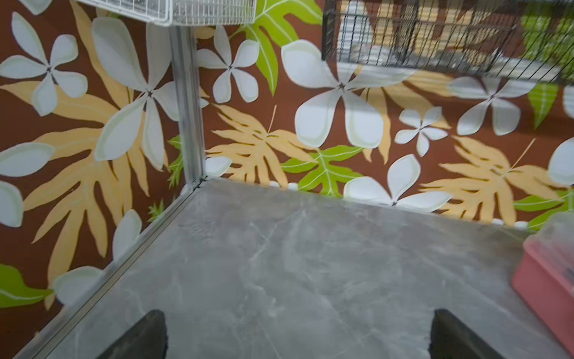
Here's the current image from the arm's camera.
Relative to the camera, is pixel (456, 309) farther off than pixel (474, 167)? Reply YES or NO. NO.
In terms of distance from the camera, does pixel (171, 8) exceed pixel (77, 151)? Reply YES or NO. NO.
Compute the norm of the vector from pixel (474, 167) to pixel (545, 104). About 151 millimeters.
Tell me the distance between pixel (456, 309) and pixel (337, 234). About 202 millimeters.
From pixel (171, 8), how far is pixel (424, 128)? About 477 millimeters.
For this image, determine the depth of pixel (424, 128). About 528 millimeters.
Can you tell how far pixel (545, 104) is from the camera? About 463 millimeters.
